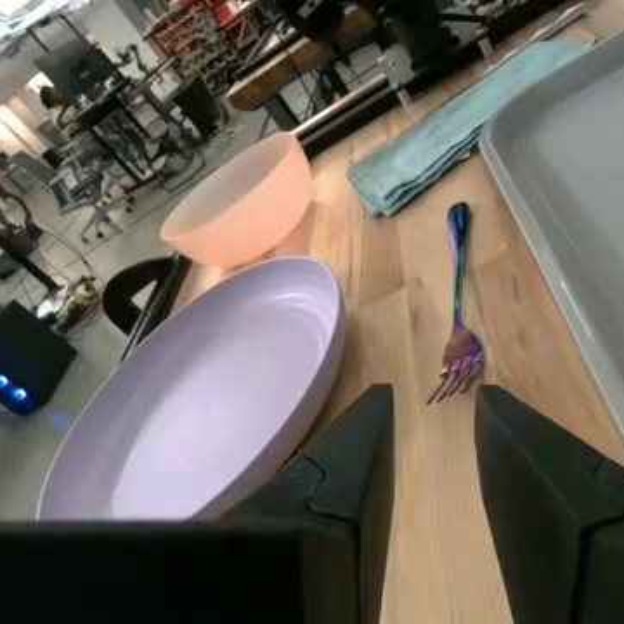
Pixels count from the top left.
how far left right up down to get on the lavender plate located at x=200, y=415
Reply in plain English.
14.9 cm to the left and 14.9 cm down, then it's aligned.
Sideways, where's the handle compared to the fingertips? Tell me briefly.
For the handle: 4.0 cm to the right.
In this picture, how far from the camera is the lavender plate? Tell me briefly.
About 40.4 cm from the camera.
